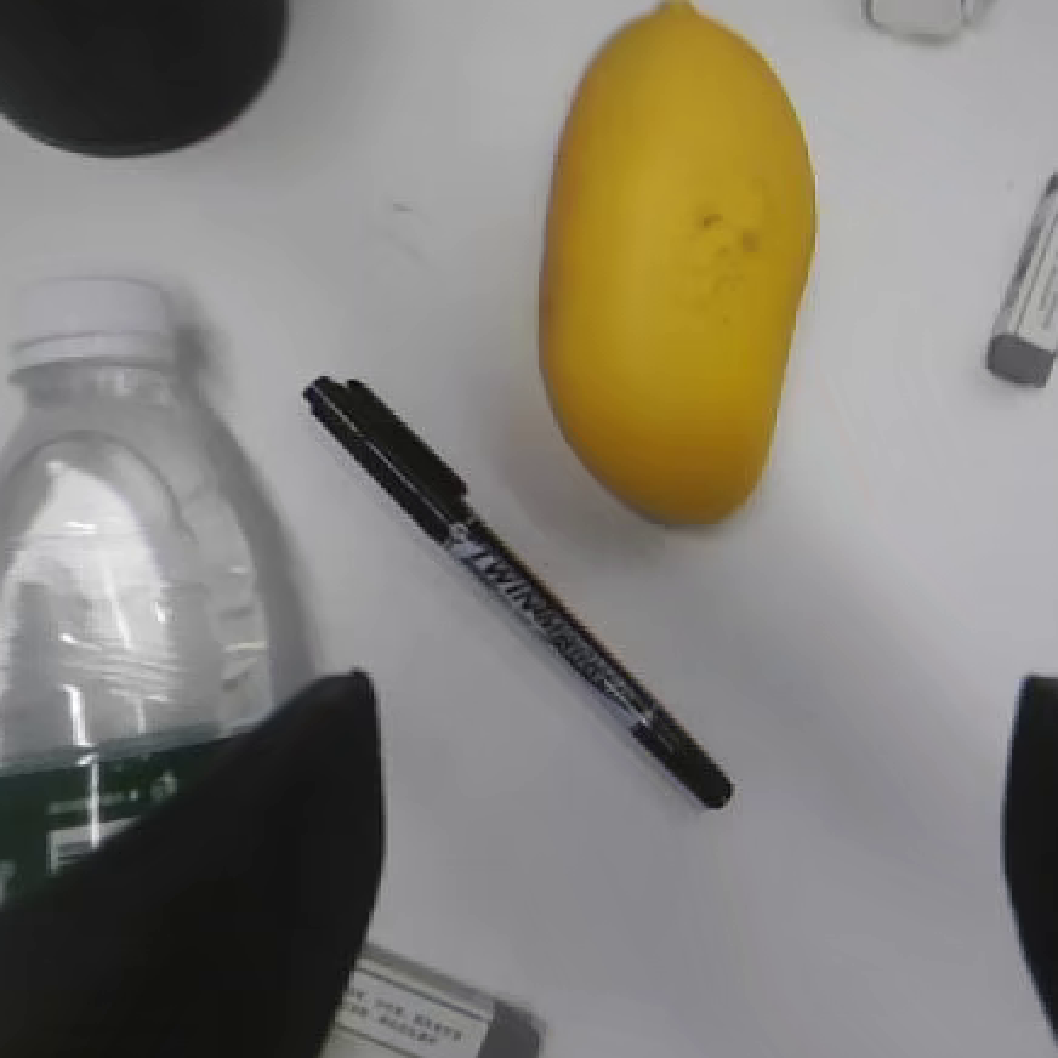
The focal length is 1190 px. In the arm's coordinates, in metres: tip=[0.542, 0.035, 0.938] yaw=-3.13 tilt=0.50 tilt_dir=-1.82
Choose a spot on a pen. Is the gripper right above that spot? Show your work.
Pen: at (518, 590)
Spot straight below the gripper: (578, 672)
Offset right in the image ≈ -0.015 m
Offset up in the image ≈ 0.019 m
Image right, in the arm's axes = (cos(yaw), sin(yaw)) = (cos(-3.13), sin(-3.13)) = (-1.000, -0.012)
Image up, in the arm's axes = (-sin(yaw), cos(yaw)) = (0.012, -1.000)
Move = offset right × image right + offset up × image up = -0.015 × (-1.000, -0.012) + 0.019 × (0.012, -1.000) = (0.015, -0.019) m
New position = tip + move = (0.542, 0.035) + (0.015, -0.019) = (0.557, 0.016) m
Length of the move = √(0.015² + (-0.019)²) = 0.024 m
Lined up (within 0.02 m)? 0.024 ≥ 0.02, so no
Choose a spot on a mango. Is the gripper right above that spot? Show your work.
Mango: at (678, 256)
Spot straight below the gripper: (578, 672)
Offset right in the image ≈ 0.016 m
Offset up in the image ≈ 0.089 m
Image right, in the arm's axes = (cos(yaw), sin(yaw)) = (cos(-3.13), sin(-3.13)) = (-1.000, -0.012)
Image up, in the arm's axes = (-sin(yaw), cos(yaw)) = (0.012, -1.000)
Move = offset right × image right + offset up × image up = 0.016 × (-1.000, -0.012) + 0.089 × (0.012, -1.000) = (-0.015, -0.089) m
New position = tip + move = (0.542, 0.035) + (-0.015, -0.089) = (0.527, -0.054) m
Length of the move = √((-0.015)² + (-0.089)²) = 0.090 m
Lined up (within 0.02 m)? 0.090 ≥ 0.02, so no
